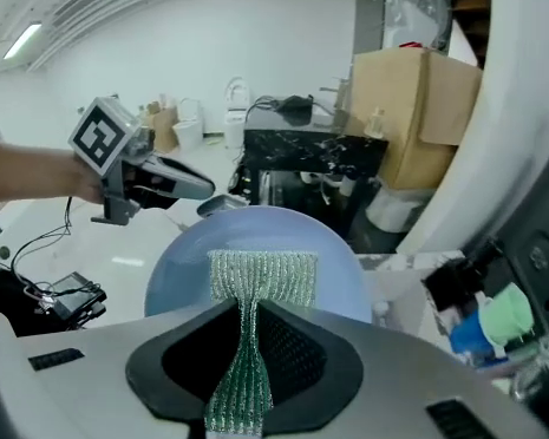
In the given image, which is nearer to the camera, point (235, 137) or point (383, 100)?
point (383, 100)

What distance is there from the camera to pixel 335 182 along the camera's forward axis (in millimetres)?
1291

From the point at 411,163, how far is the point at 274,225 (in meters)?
0.578

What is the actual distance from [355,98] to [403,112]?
373mm

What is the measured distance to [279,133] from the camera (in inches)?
21.20

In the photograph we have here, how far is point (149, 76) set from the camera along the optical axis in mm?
1958

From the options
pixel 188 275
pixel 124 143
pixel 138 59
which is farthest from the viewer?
pixel 138 59

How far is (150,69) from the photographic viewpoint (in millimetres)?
1889

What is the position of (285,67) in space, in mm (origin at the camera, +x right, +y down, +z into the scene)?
(224, -2192, 2117)

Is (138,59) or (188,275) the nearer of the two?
(188,275)

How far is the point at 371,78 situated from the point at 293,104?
0.352 metres

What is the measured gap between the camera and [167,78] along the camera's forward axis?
6.729 feet

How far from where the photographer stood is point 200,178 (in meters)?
0.231

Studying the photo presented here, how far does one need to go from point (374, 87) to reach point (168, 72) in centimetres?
308.1

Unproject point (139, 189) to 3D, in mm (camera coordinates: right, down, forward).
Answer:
(-173, -39, 190)

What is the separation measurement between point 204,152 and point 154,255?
5.743 feet

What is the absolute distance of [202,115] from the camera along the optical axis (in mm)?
2534

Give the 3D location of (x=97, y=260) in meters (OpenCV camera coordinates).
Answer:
(-1.392, 0.350, 0.997)

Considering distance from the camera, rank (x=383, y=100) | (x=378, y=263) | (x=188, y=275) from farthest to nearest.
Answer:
(x=383, y=100), (x=378, y=263), (x=188, y=275)

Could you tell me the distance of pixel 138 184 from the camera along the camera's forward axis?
0.593 ft

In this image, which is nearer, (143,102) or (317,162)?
(317,162)

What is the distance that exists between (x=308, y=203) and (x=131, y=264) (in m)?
1.318

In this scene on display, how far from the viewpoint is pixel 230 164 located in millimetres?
2070
